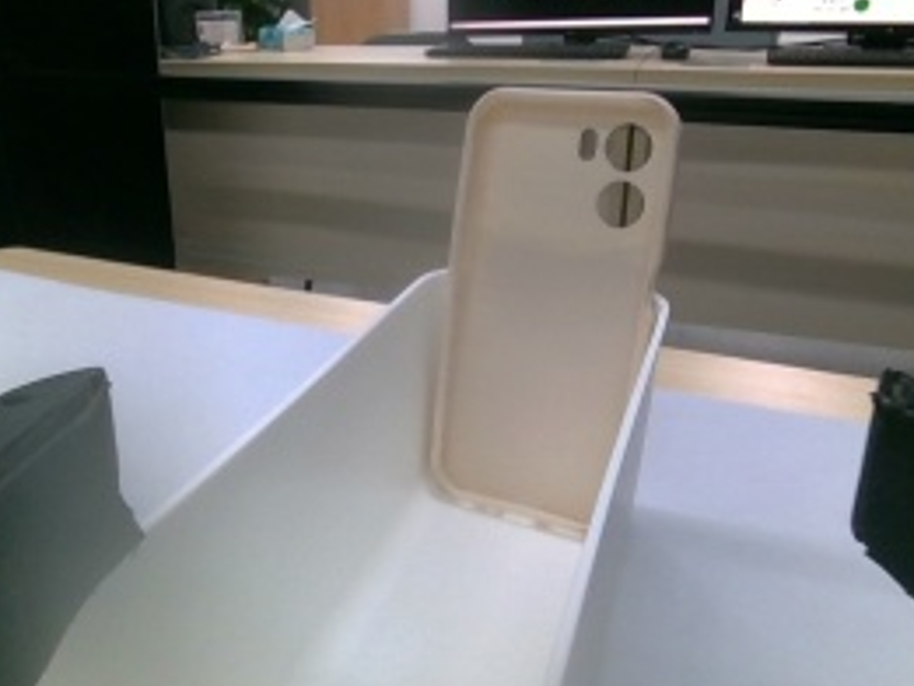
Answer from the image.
Question: What's the minimum gripper opening that fits around the phone case at x=551, y=309 (metres)?
Answer: Approximately 0.08 m.

Question: What's the span of the phone case at x=551, y=309 along its longest direction (metres)?
Answer: Approximately 0.17 m.

Question: If I drew a straight line from the bin at x=376, y=624 to the phone case at x=551, y=309, how long would it be (metres)?
Answer: Approximately 0.14 m.

